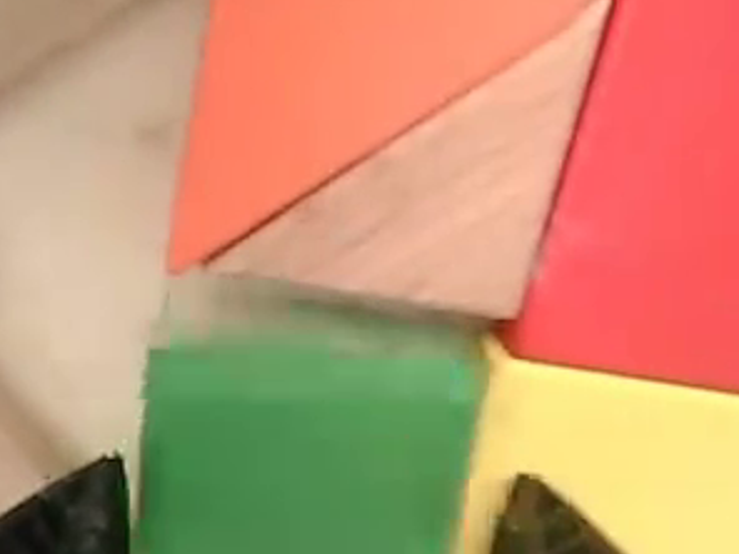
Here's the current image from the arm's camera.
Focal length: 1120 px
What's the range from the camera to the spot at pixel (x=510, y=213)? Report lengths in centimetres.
12.1 centimetres
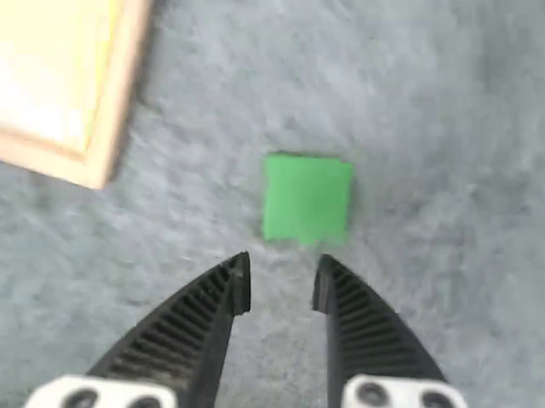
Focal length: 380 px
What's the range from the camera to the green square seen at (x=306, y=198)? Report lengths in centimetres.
16.6 centimetres
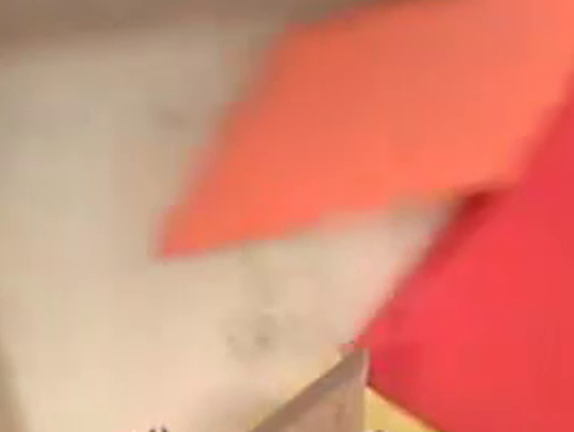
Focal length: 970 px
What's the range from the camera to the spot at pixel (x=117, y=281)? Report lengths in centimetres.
14.2 centimetres
